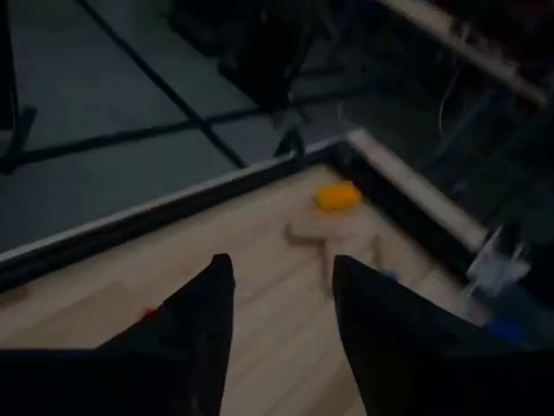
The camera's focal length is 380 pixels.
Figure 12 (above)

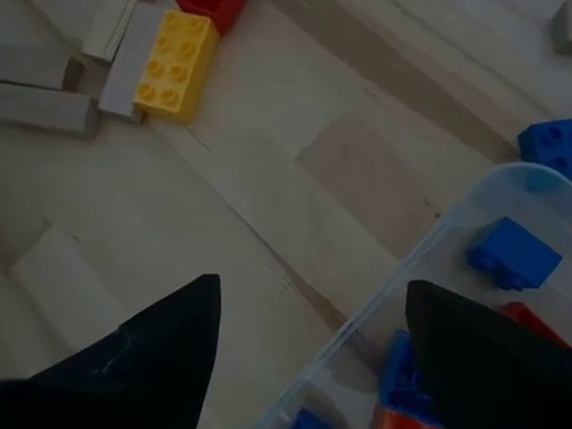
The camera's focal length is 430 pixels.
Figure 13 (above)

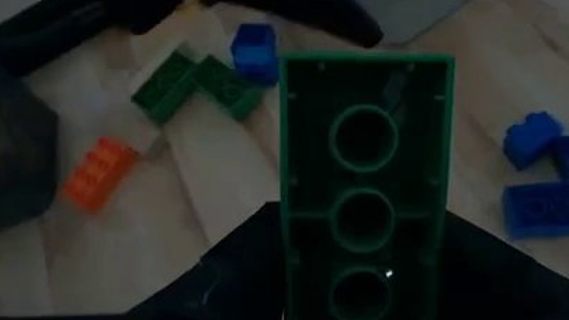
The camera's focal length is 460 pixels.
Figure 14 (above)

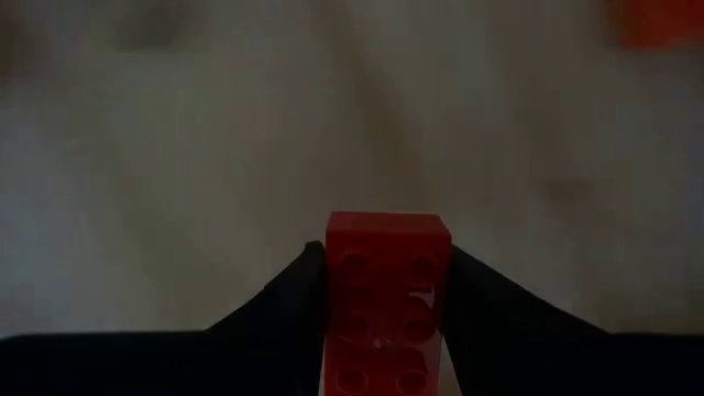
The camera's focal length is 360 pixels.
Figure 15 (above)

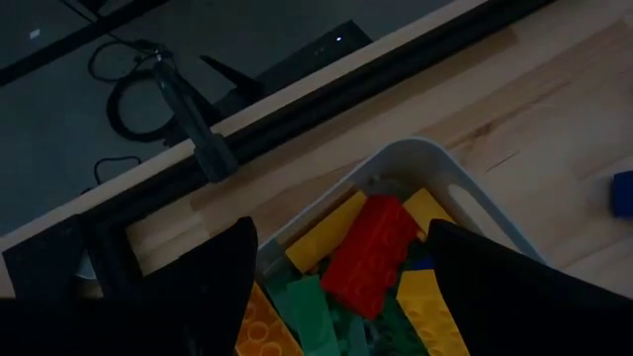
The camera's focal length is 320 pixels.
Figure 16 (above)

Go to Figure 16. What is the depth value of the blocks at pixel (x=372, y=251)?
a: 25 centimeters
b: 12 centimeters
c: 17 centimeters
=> c
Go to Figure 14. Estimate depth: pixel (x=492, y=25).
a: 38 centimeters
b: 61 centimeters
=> a
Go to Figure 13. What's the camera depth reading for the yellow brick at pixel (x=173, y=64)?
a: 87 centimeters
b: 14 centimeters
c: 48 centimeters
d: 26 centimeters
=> d
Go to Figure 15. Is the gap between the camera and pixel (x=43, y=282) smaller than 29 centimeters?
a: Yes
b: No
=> a
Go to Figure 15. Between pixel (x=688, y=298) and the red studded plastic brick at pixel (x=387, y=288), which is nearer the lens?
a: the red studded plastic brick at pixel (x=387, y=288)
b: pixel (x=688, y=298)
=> a
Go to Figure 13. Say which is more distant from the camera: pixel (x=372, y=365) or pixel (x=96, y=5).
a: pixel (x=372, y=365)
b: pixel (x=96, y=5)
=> b
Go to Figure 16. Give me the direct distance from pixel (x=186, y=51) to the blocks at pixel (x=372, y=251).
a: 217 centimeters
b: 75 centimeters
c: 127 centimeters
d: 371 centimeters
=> c
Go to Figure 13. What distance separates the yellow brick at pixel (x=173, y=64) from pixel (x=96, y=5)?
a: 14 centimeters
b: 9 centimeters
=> b
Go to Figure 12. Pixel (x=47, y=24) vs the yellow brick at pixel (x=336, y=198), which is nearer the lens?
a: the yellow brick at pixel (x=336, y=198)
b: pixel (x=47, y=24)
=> a
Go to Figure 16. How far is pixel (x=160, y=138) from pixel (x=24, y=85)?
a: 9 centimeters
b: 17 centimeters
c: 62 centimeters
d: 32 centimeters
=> c
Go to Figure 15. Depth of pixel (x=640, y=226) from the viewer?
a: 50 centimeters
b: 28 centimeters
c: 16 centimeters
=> c
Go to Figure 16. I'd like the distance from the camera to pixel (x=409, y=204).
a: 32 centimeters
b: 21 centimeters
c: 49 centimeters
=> b
